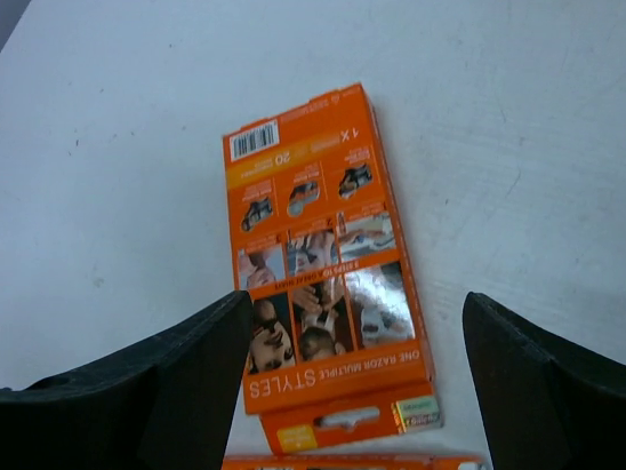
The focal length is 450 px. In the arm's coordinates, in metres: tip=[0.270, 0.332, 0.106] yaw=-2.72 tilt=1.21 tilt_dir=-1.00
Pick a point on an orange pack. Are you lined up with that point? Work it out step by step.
Orange pack: at (340, 368)
Spot straight below the gripper: (410, 324)
Error right in the picture ≈ -0.035 m
Error up in the picture ≈ -0.020 m
Picture right, in the arm's axes = (cos(yaw), sin(yaw)) = (cos(-2.72), sin(-2.72)) = (-0.912, -0.409)
Picture up, in the arm's axes = (-sin(yaw), cos(yaw)) = (0.409, -0.912)
Move = error right · picture right + error up · picture up = -0.035 · (-0.912, -0.409) + (-0.020) · (0.409, -0.912) = (0.024, 0.033) m
New position = tip + move = (0.270, 0.332) + (0.024, 0.033) = (0.294, 0.365) m
Length of the move = √(0.024² + 0.033²) = 0.041 m
Lined up (within 0.02 m)? 0.041 ≥ 0.02, so no
